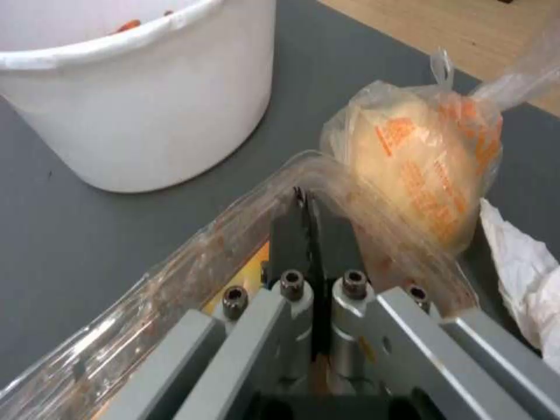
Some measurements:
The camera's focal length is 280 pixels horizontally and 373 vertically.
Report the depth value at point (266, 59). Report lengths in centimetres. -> 22.0cm
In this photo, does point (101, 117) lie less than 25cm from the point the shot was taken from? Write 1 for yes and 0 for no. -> 1
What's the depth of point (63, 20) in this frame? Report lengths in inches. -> 10.4in
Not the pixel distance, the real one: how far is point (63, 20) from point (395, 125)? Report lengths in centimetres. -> 30.4cm
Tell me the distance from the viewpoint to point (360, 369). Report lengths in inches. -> 3.6in
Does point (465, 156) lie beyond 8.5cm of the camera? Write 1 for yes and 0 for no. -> 1
